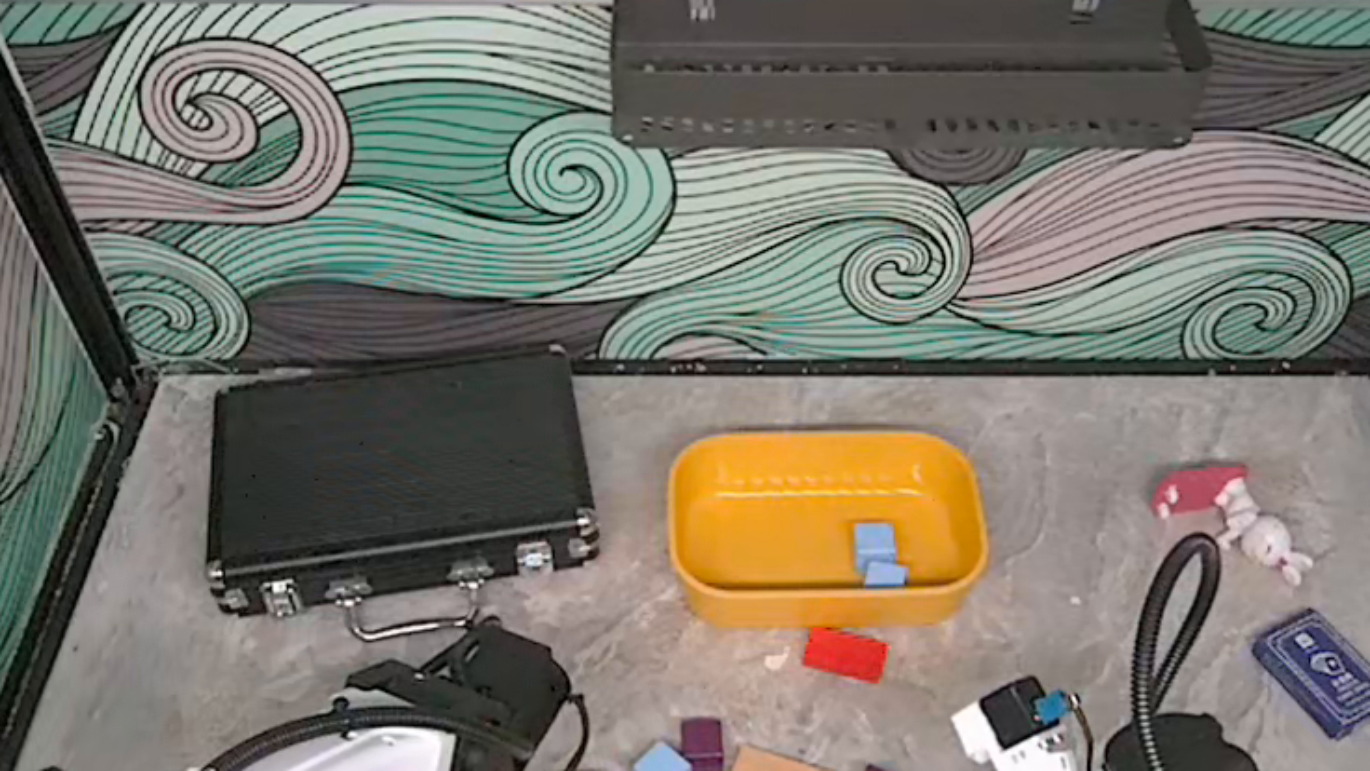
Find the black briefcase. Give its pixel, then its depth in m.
(291, 481), 1.068 m
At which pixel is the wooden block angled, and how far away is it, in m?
(752, 766), 0.976 m
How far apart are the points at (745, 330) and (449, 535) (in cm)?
37.3
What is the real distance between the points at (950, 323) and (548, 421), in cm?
38.9
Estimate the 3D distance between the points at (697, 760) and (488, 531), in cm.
24.5
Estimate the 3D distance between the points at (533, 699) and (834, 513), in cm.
40.6
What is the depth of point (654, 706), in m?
1.02
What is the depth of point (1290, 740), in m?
0.99
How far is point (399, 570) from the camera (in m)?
1.04
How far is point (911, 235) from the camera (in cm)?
117.9
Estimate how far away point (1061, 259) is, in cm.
119.8
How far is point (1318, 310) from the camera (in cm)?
124.2
